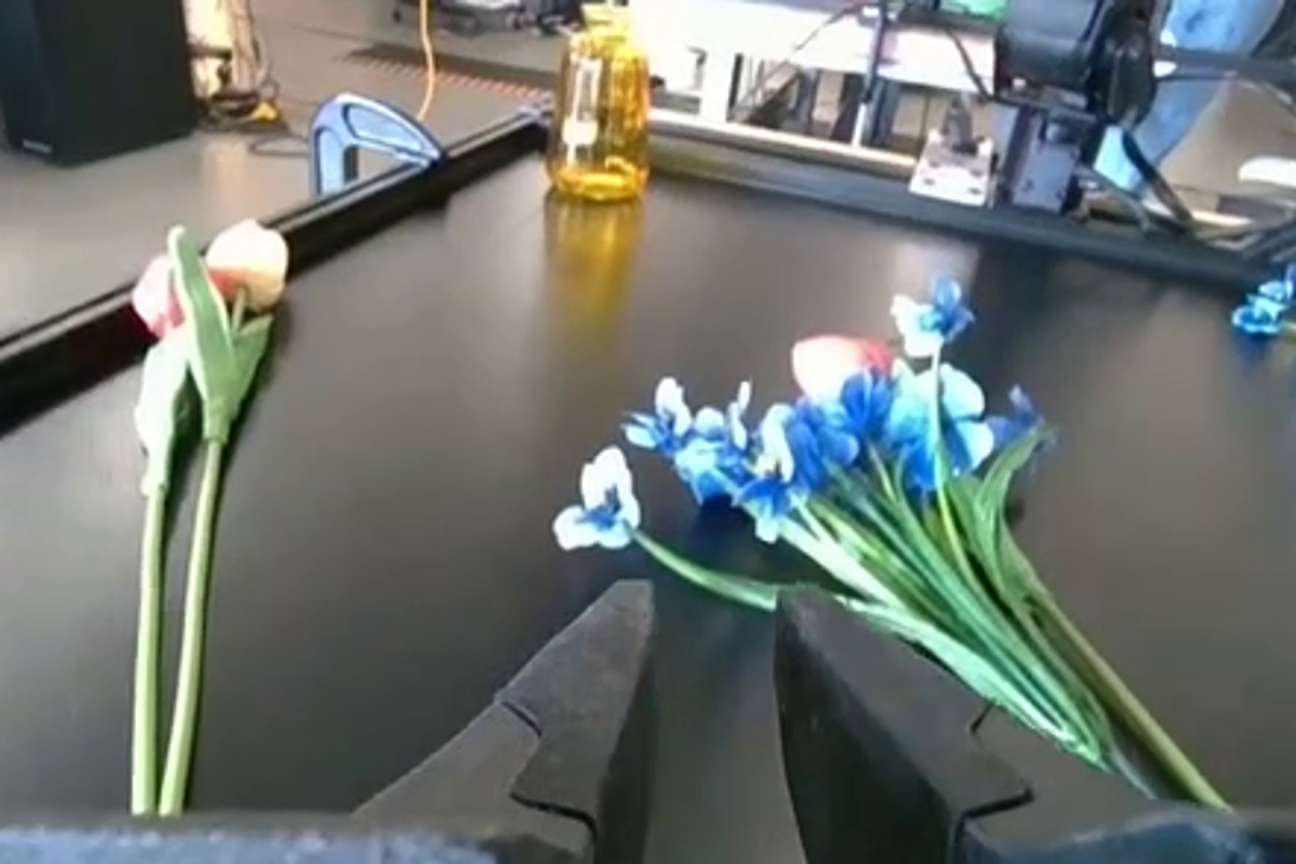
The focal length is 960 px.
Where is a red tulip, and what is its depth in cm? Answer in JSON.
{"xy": [818, 360], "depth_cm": 38.9}
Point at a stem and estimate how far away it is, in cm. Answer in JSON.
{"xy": [183, 718], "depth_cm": 23.5}
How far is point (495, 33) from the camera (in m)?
5.379
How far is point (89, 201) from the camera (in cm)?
289.9
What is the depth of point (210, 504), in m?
0.311
